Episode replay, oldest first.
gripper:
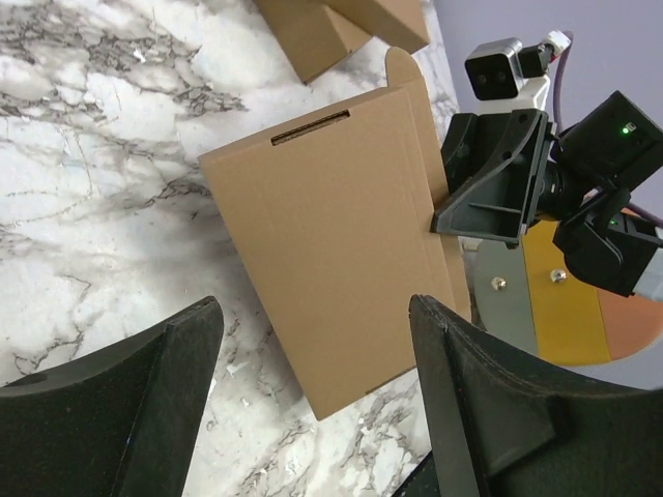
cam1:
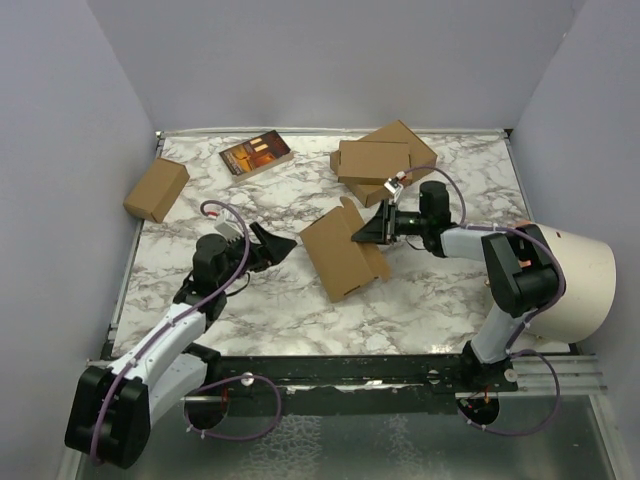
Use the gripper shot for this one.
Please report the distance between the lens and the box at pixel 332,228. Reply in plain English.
I'd say 0.250 meters.
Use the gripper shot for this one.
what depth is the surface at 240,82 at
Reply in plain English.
Estimated at 0.341 meters.
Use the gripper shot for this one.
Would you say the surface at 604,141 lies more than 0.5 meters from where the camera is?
No.
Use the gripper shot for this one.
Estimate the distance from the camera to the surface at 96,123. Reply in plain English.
Somewhere near 0.241 meters.
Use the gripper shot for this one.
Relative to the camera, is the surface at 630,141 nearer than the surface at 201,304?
No.
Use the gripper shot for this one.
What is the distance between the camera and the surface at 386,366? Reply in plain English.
I'd estimate 0.299 meters.
